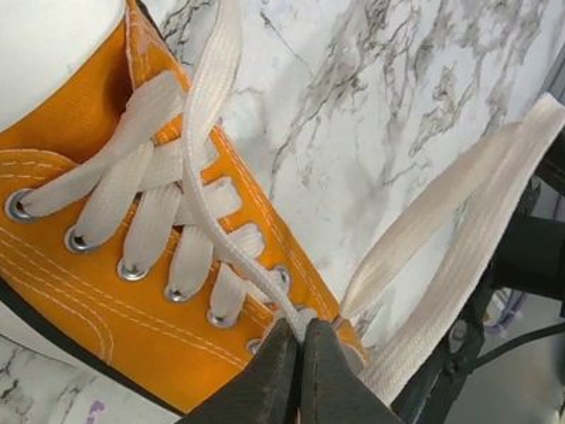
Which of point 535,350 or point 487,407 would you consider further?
point 535,350

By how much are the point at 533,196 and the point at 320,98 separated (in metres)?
0.334

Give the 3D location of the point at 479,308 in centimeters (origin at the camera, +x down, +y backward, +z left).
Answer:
(7.8, -48.2, -16.0)

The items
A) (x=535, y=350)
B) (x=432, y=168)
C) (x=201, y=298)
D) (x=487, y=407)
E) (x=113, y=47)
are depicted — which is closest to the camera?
(x=113, y=47)

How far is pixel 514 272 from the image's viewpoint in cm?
47.1

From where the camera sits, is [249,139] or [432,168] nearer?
[249,139]

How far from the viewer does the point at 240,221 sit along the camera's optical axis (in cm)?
18.1

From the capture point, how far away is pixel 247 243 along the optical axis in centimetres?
18.2

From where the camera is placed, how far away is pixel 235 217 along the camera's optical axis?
0.180 m

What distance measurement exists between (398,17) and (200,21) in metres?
0.144

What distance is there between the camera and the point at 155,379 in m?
0.193

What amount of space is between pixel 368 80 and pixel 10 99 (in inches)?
8.50

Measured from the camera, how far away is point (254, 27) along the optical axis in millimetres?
251

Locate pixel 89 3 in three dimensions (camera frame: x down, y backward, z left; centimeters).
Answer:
(-4.7, -14.6, 4.3)

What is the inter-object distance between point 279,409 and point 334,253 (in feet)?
0.781

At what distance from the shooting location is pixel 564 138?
17.3cm

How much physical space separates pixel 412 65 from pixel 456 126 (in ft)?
0.260

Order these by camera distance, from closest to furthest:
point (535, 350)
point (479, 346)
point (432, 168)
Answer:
point (432, 168) < point (479, 346) < point (535, 350)

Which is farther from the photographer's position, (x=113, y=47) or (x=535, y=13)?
(x=535, y=13)

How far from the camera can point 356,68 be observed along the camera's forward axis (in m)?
0.310

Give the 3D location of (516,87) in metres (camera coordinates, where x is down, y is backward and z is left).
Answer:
(-0.101, -0.491, -0.190)

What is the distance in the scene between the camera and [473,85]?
425 millimetres

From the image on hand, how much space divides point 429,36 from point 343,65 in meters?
0.090
